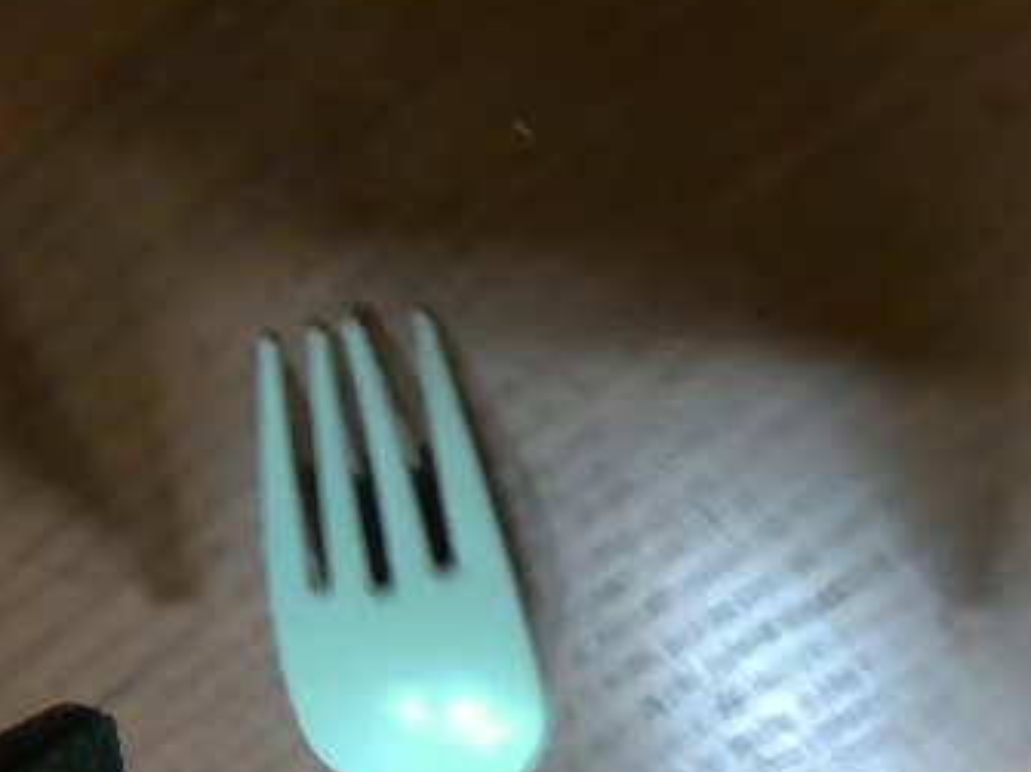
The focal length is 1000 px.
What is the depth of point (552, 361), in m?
0.099
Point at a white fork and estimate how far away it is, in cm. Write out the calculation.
Location: (404, 650)
Opposite edges: (290, 692), (527, 639)
Apparent size = √((527 - 290)² + (692 - 639)²) = 243 px
True size ≈ 2.5 cm
Depth = focal length · true size / apparent size = 1000 · 2.5 / 243 = 10.3 cm
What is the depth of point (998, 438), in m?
0.102
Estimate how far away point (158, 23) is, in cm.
8.7
